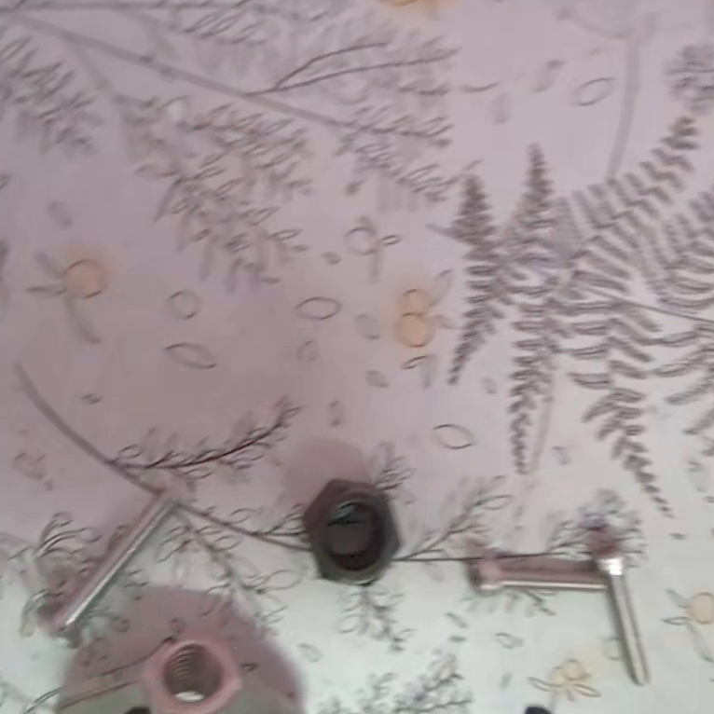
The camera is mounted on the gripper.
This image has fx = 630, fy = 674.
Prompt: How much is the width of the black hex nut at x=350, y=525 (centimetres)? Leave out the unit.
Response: 2.0

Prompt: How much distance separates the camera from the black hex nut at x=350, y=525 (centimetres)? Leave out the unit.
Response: 14.9

